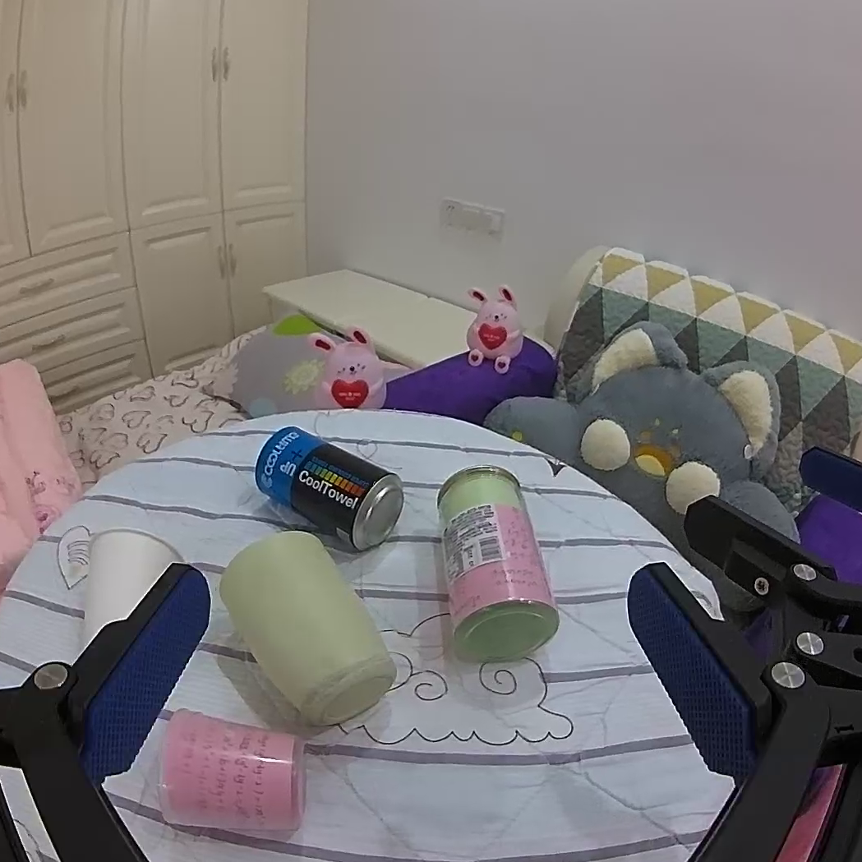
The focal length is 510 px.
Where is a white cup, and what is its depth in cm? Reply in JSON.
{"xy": [119, 580], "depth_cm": 26.7}
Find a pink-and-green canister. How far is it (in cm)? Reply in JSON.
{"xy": [493, 563], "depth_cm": 29.7}
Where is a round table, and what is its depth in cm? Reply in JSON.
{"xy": [509, 850], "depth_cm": 18.9}
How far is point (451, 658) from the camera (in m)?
0.30
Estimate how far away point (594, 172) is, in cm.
110.1
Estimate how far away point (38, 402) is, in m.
1.02
